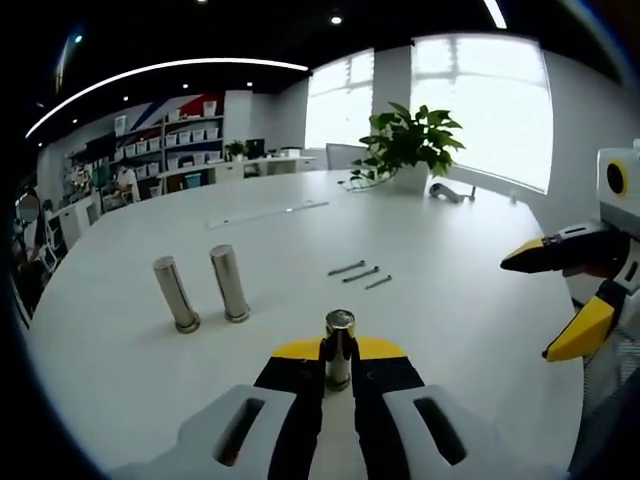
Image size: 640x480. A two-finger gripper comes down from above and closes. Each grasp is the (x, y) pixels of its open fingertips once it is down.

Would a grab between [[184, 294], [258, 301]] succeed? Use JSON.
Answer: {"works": false, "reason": "slips"}

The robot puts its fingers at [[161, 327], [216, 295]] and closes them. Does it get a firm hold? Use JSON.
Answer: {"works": false, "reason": "misses"}

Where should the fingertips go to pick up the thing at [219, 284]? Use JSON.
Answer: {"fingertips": [[204, 289], [252, 278]]}

